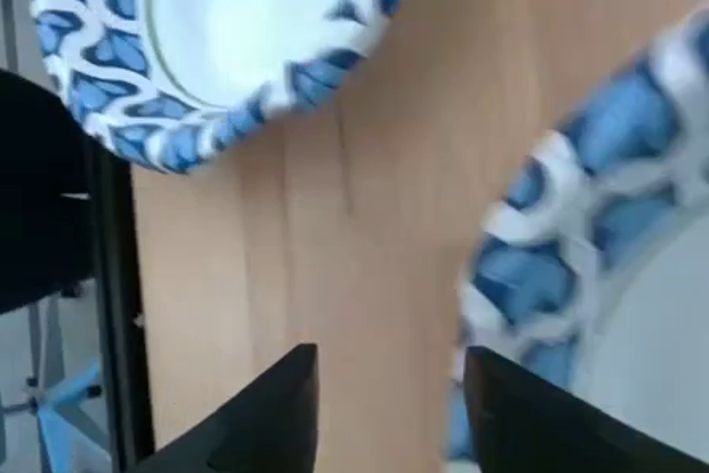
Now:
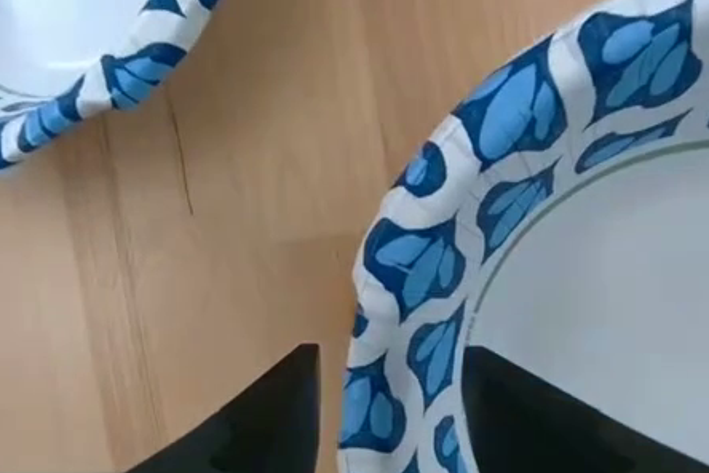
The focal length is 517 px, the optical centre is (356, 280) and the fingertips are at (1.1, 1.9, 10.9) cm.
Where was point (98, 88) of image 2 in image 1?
[282, 92]
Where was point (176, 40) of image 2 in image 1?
[355, 46]
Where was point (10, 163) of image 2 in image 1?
[204, 160]
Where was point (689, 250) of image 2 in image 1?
out of view
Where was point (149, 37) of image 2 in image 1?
[329, 43]
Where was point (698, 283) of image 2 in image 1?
out of view
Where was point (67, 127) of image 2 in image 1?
[253, 127]
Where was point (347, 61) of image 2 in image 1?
[514, 60]
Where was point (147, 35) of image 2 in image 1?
[328, 41]
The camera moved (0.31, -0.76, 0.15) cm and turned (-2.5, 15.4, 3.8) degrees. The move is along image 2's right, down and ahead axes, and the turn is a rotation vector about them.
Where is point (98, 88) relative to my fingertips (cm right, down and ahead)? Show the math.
Same point in image 1: (282, 92)
Lens distortion: small
Corrected for the turn = (282, 92) rotated by (2.5, -15.4, -3.8) degrees = (113, 60)
Disparity in y = 60 - 88 = -28 px
Pixels from centre = 60 - 280 = -220 px
Depth = (focal length × move down - pixels from centre × move ahead) / disparity = (517 × (-0.76) - (-220) × 0.15) / (-28) = (-392.92 - (-33)) / (-28) = -359.92 / (-28) = 12.9 cm
Right of the camera = (x - centre x) × depth / focal length = (98 - 356) × 12.9 / 517 = -6.4 cm
Down from the camera = (y - centre y) × depth / focal length = (88 - 280) × 12.9 / 517 = -4.8 cm
Offset = (right, down, depth) - fingertips = (-6.4, -4.8, 12.9) - (1.1, 1.9, 10.9) = (-7.5, -6.7, 2.0) cm
Between the fingers? no
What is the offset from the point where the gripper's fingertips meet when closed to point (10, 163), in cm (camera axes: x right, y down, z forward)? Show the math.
Same point in image 1: (204, 160)
Lens distortion: small
Corrected for the turn = (204, 160) rotated by (2.5, -15.4, -3.8) degrees = (23, 135)
Disparity in y = 135 - 163 = -28 px
Pixels from centre = 135 - 280 = -145 px
Depth = (focal length × move down - pixels from centre × move ahead) / disparity = (517 × (-0.76) - (-145) × 0.15) / (-28) = (-392.92 - (-21.75)) / (-28) = -371.17 / (-28) = 13.3 cm
Right of the camera = (x - centre x) × depth / focal length = (10 - 356) × 13.3 / 517 = -8.9 cm
Down from the camera = (y - centre y) × depth / focal length = (163 - 280) × 13.3 / 517 = -3.0 cm
Offset = (right, down, depth) - fingertips = (-8.9, -3.0, 13.3) - (1.1, 1.9, 10.9) = (-10.0, -4.9, 2.4) cm
Between the fingers? no
